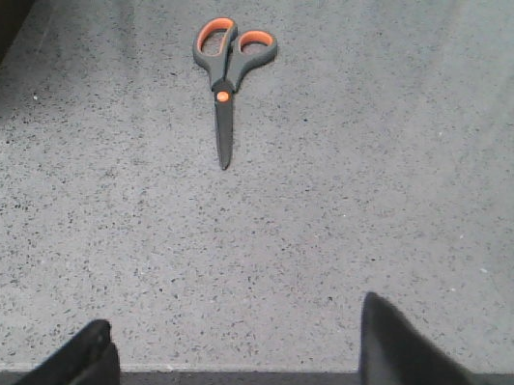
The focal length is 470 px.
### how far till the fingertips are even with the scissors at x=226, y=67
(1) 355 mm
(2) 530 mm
(1)

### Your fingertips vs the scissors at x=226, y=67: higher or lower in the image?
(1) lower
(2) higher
(1)

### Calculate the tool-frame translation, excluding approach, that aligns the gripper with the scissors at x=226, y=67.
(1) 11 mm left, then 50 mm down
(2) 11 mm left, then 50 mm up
(2)

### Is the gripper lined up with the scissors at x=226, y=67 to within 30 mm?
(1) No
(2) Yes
(1)

